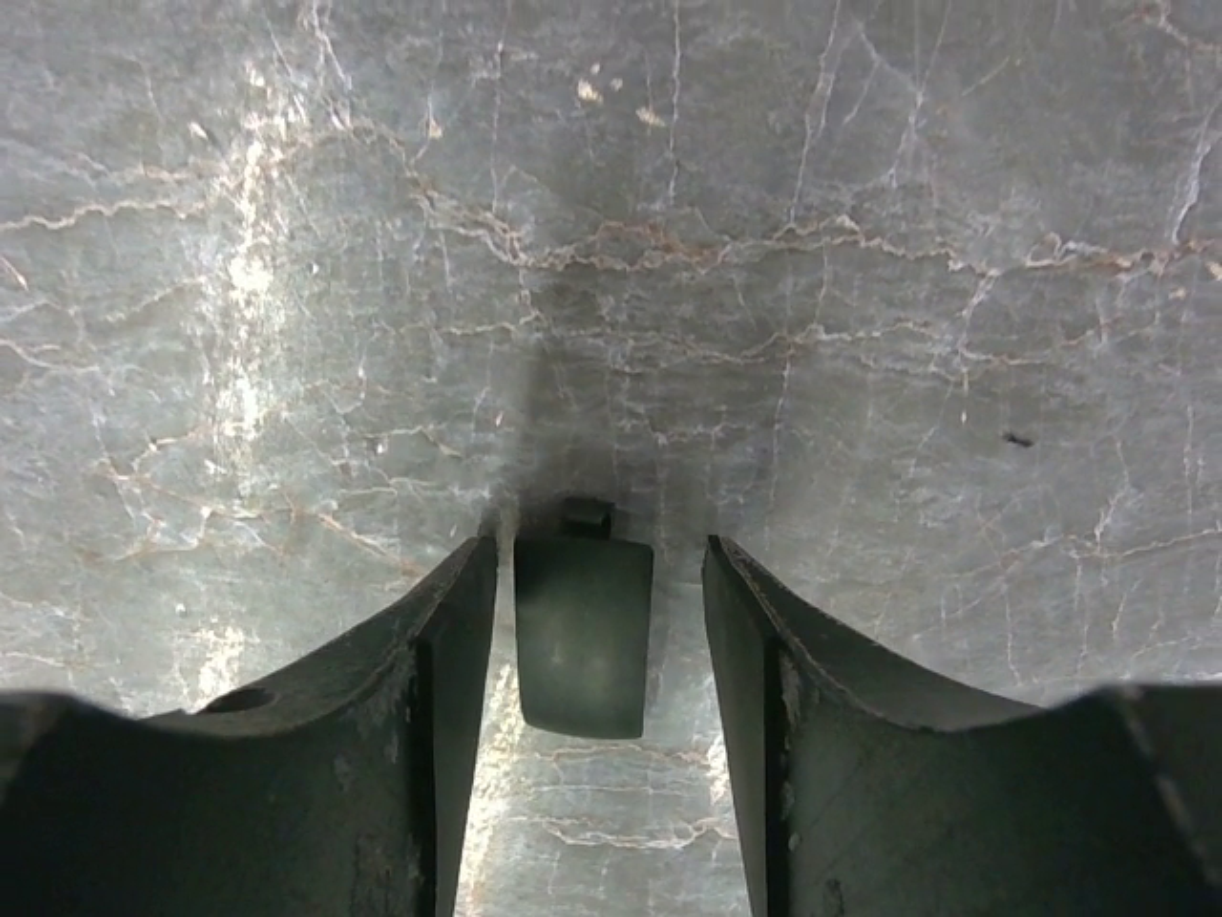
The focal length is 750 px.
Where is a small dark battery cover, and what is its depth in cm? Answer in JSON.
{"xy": [583, 591], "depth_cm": 15.0}
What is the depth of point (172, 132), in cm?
11.7
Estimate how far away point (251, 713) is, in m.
0.067
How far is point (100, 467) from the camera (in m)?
0.140
